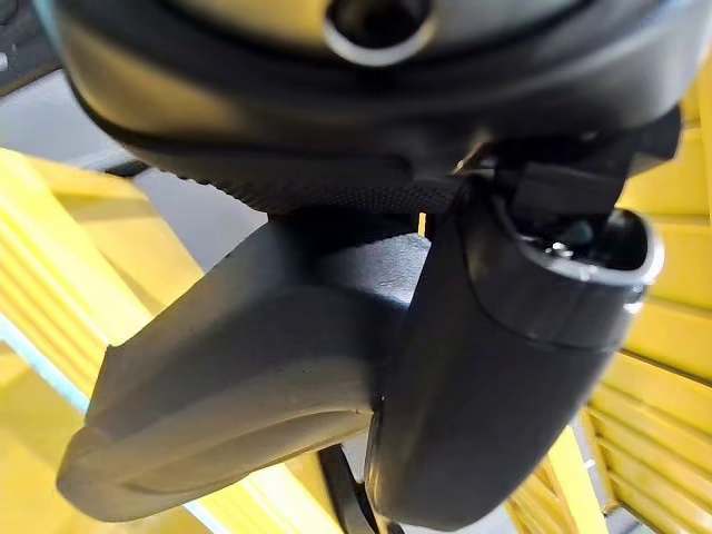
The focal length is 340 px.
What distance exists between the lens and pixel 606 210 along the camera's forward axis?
0.062 m

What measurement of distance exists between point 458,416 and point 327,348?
0.040 m

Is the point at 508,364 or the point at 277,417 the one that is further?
the point at 277,417

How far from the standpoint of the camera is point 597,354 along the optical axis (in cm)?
6.8

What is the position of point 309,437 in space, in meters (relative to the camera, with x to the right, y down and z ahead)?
(-0.024, 0.061, 0.129)

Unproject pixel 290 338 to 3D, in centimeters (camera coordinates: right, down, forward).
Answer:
(-2.4, 1.7, 9.8)

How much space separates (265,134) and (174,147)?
19 mm

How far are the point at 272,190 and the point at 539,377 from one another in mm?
76

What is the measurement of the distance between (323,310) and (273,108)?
54mm

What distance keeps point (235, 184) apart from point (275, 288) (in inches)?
1.22

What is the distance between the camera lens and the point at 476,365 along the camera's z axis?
0.234ft

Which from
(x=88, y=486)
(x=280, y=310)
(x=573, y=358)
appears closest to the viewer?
(x=573, y=358)

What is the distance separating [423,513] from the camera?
101 millimetres

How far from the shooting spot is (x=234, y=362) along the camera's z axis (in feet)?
0.341

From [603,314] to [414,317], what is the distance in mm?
38

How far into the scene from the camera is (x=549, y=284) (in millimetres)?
60

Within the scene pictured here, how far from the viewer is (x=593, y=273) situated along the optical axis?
6.0 centimetres

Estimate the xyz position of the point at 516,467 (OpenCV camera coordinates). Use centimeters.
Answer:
(3.6, 4.8, 8.5)

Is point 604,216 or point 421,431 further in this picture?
point 421,431

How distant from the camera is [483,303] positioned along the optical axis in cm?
6.6

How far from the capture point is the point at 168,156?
0.062 m

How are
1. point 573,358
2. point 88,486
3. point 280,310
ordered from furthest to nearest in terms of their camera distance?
point 88,486
point 280,310
point 573,358
